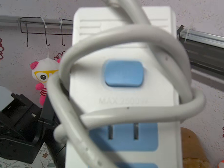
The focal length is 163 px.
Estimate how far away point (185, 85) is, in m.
0.077
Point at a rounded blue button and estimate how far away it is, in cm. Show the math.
Position in the image: (124, 73)
Edge pixels: (103, 73), (143, 74)
Span in pixels = √((143 - 103)² + (74 - 73)²) = 40 px
True span ≈ 2.0 cm
Depth = focal length · true span / span in pixels = 163 · 2.0 / 40 = 8.2 cm
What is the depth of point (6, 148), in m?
0.239
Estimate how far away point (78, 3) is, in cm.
74.4
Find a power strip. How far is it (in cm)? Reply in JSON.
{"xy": [126, 102], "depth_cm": 8.0}
